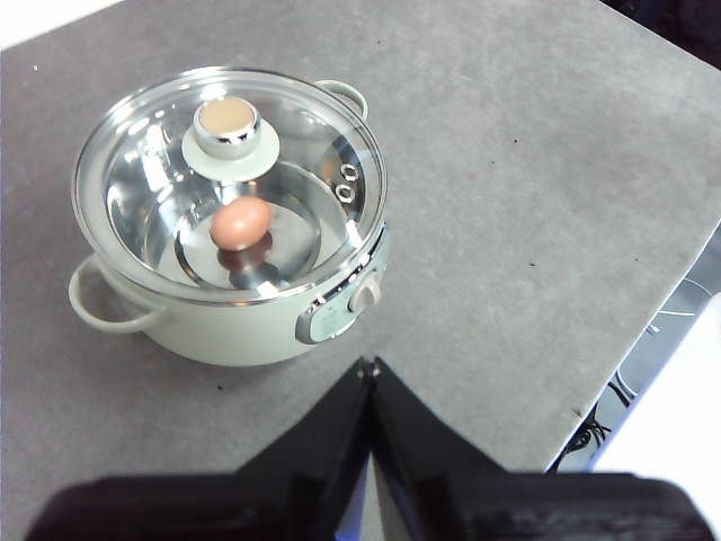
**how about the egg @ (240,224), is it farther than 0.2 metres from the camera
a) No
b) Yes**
b)

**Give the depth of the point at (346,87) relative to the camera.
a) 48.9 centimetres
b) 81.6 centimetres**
a)

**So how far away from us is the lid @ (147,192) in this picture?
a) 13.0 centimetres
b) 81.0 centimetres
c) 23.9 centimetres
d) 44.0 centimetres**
d)

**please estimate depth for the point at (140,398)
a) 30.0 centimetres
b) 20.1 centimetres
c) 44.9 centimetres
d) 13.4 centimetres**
c)

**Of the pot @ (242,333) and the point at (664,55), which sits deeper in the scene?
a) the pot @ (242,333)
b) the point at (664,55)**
b)

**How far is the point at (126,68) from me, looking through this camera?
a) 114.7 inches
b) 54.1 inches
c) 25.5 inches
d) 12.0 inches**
c)

